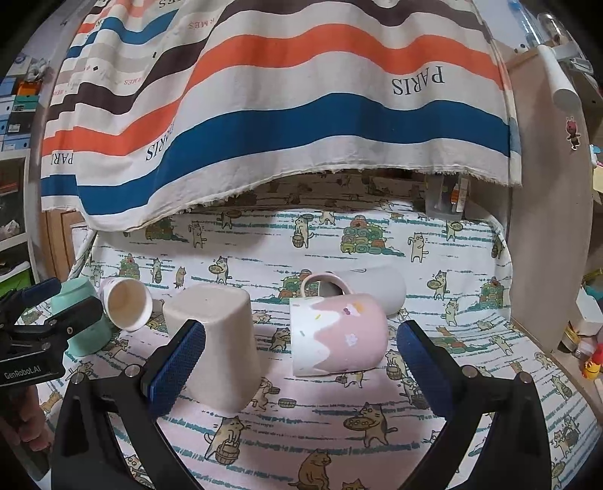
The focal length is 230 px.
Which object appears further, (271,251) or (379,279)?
(271,251)

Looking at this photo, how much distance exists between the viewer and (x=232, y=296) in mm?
178

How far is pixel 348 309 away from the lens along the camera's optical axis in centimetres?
20.7

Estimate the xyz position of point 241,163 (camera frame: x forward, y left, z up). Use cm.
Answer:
(28.1, 7.8, 12.0)

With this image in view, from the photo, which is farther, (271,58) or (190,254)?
(190,254)

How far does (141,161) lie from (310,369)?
458 millimetres

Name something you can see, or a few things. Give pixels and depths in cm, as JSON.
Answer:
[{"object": "grey cup", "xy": [377, 288], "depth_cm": 29.8}, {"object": "pink-and-white mug", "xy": [335, 333], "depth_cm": 19.2}]

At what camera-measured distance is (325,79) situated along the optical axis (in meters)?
0.26

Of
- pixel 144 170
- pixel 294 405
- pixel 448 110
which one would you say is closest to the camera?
pixel 294 405

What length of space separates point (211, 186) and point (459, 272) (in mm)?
425

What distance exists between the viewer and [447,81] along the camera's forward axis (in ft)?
0.74

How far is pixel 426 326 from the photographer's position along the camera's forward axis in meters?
0.33

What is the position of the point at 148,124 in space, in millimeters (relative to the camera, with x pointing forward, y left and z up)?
(332, 305, 258)

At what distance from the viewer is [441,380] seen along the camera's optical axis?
0.06m

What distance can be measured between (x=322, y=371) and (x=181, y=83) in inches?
20.10

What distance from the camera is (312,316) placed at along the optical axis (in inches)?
7.88

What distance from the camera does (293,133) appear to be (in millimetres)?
310

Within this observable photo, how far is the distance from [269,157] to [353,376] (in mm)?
303
